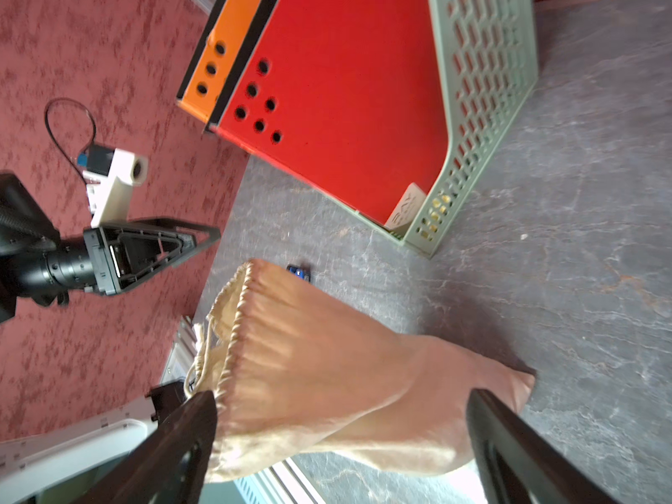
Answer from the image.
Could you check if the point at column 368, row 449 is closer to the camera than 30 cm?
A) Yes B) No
A
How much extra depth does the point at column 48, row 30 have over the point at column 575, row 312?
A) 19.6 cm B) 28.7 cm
A
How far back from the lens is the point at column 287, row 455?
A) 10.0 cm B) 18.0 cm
B
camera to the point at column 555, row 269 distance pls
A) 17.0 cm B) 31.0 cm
B
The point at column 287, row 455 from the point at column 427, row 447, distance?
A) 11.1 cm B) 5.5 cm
A
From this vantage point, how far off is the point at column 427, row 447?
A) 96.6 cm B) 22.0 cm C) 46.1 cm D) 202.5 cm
B
